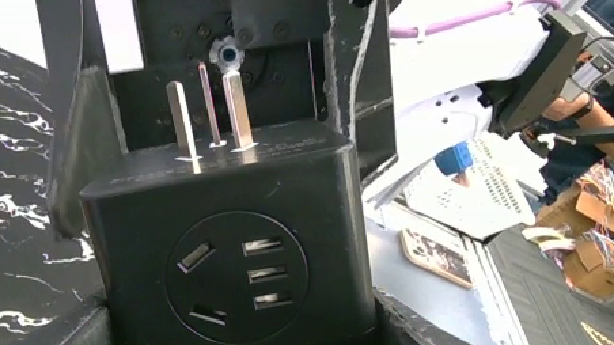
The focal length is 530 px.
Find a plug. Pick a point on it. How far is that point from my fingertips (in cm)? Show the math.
Where the fingertips would meet: pixel (253, 302), depth ≈ 14.9 cm
Plug: pixel (228, 242), depth ≈ 11.2 cm
Ahead = object depth - fingertip depth = 11.2 - 14.9 = -3.7 cm
Right of the fingertips ≈ -0.5 cm
Down from the fingertips ≈ -1.7 cm
Total distance = √(ahead² + right² + down²) = √((-3.7)² + (-0.5)² + (-1.7)²) = 4.1 cm
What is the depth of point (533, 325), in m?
2.756
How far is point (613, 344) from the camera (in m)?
3.109
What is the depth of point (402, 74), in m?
0.374
